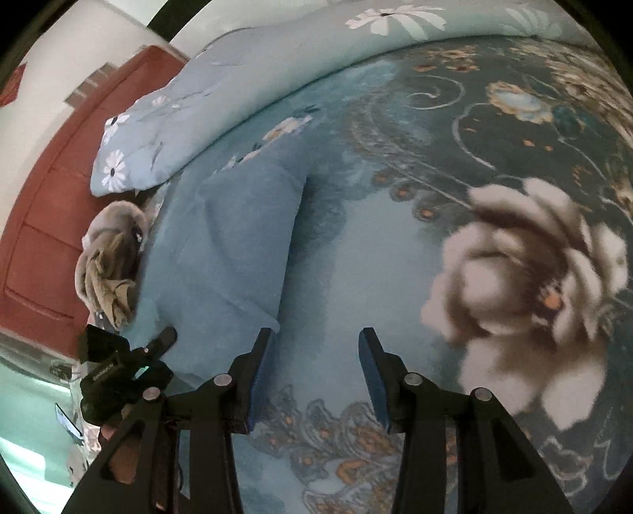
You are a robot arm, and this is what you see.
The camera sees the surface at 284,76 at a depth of 0.336 meters.
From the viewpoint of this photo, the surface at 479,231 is 0.128 meters away.
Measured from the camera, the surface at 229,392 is 0.073 meters away.
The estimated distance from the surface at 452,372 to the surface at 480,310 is 0.039 meters.
